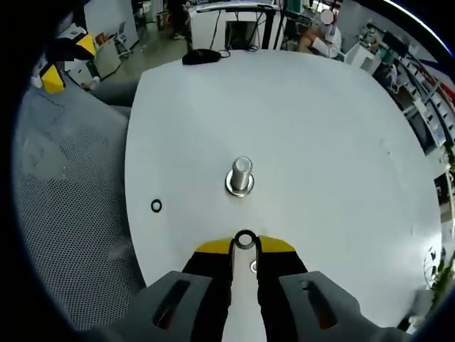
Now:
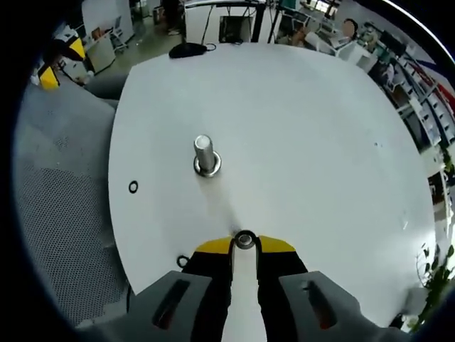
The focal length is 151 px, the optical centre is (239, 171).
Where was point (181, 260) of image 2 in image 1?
hidden
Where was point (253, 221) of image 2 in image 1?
[284, 237]
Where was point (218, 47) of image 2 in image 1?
[232, 54]
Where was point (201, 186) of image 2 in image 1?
[232, 206]
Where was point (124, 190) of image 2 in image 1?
[145, 209]
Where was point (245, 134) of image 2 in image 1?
[273, 149]
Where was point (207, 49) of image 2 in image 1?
[221, 56]
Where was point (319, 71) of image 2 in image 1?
[332, 79]
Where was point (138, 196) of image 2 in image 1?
[162, 215]
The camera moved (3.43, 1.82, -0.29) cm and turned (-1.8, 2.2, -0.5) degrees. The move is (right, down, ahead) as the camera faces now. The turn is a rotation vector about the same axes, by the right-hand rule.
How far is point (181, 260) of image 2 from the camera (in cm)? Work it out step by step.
Match in image 1: hidden, so can't triangulate
Depth ≈ 15.8 cm
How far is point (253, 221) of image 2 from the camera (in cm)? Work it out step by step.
Match in image 1: (284, 237)
Lens distortion: too large to triangulate
Depth ≈ 18.8 cm
